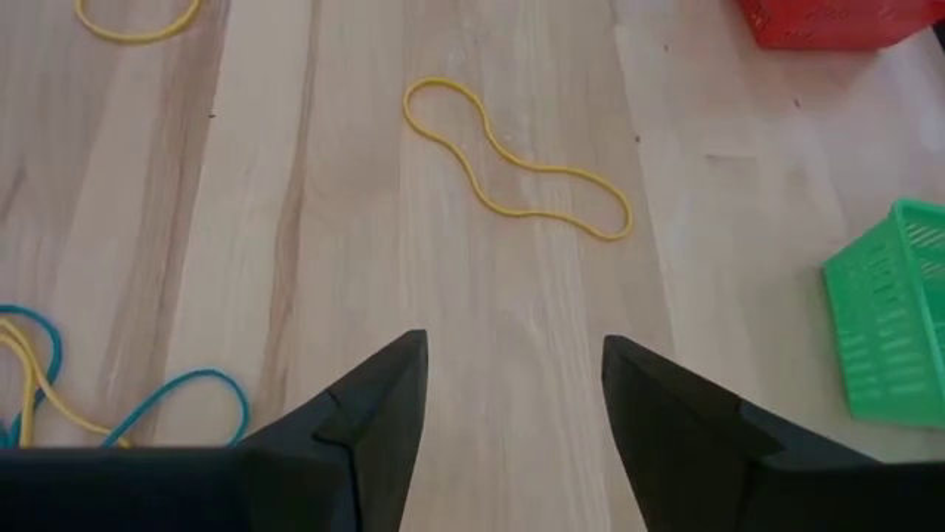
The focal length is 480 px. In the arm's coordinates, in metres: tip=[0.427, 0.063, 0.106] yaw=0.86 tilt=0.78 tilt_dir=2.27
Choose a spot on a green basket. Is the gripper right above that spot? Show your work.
Green basket: pixel (883, 274)
Going straight down, the gripper lands at: (459, 410)
Error right in the picture: about 0.208 m
Error up in the picture: about 0.067 m
Picture right, in the arm's axes = (cos(yaw), sin(yaw)) = (cos(0.86), sin(0.86)) = (0.652, 0.758)
Picture up, in the arm's axes = (-sin(yaw), cos(yaw)) = (-0.758, 0.652)
Move = error right * picture right + error up * picture up = 0.208 * (0.652, 0.758) + 0.067 * (-0.758, 0.652) = (0.085, 0.201) m
New position = tip + move = (0.427, 0.063) + (0.085, 0.201) = (0.512, 0.264) m
Distance to move = sqrt(0.085^2 + 0.201^2) = 0.218 m
Lined up (within 0.02 m)? 0.218 >= 0.02, so no
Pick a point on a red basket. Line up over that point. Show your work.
Red basket: pixel (802, 24)
Going straight down, the gripper lands at: (459, 410)
Error right in the picture: about 0.226 m
Error up in the picture: about 0.254 m
Picture right, in the arm's axes = (cos(yaw), sin(yaw)) = (cos(0.86), sin(0.86)) = (0.652, 0.758)
Picture up, in the arm's axes = (-sin(yaw), cos(yaw)) = (-0.758, 0.652)
Move = error right * picture right + error up * picture up = 0.226 * (0.652, 0.758) + 0.254 * (-0.758, 0.652) = (-0.045, 0.337) m
New position = tip + move = (0.427, 0.063) + (-0.045, 0.337) = (0.382, 0.400) m
Distance to move = sqrt((-0.045)^2 + 0.337^2) = 0.340 m
Already lined up (within 0.02 m)? 0.340 >= 0.02, so no
